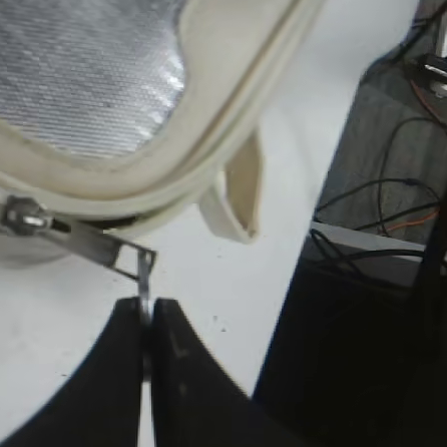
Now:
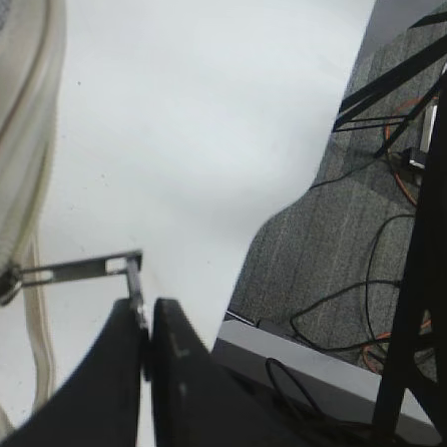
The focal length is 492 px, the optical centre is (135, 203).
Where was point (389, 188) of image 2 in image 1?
[403, 93]
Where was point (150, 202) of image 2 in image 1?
hidden
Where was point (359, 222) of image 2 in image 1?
[374, 126]
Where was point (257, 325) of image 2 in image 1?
hidden
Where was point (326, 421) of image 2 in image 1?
[368, 274]
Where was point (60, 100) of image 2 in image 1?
out of view
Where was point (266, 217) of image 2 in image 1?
[373, 55]
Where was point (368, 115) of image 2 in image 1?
hidden
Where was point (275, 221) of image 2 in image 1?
hidden
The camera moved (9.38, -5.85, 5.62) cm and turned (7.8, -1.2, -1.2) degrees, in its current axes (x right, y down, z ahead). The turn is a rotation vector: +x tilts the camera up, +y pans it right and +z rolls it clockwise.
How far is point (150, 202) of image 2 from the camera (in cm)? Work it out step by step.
Same point in image 1: hidden, so can't triangulate
Depth ≈ 26.9 cm
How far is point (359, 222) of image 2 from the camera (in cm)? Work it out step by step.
Same point in image 1: (374, 126)
Lens distortion: small
With the camera's turn undone = (374, 126) rotated by (-7.8, 1.2, 1.2) degrees = (385, 198)
Disparity in x = 385 - 359 = 26 px
Pixels from centre = 385 - 135 = 250 px
Depth = (focal length * move right - pixels from centre * move ahead) / disparity = (492 * 9.38 - 250 * 5.62) / 26 = (4614.96 - 1405) / 26 = 3209.96 / 26 = 123.5 cm
